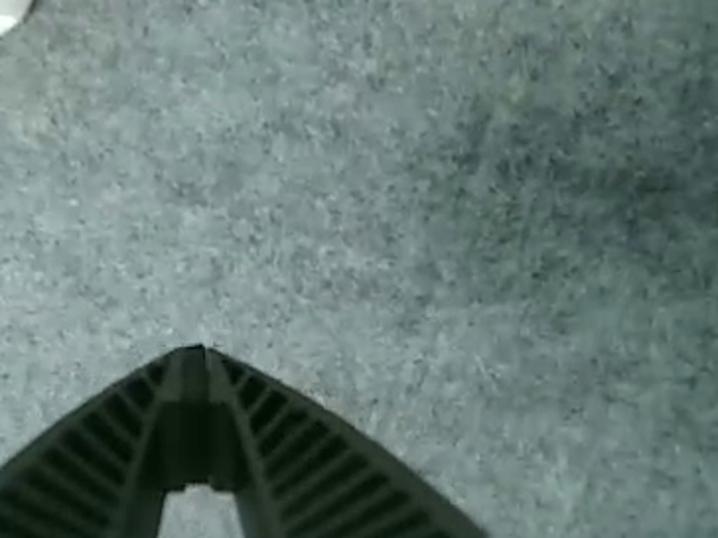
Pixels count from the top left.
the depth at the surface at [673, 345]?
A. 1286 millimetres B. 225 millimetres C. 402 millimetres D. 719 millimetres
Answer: B
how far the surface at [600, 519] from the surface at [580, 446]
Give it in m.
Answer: 0.018 metres
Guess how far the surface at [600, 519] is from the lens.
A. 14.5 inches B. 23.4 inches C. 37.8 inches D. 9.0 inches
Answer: D
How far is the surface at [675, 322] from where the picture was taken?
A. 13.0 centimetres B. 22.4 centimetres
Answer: B
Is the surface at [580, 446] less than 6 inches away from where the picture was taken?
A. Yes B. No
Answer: B
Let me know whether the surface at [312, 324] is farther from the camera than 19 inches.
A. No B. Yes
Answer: A
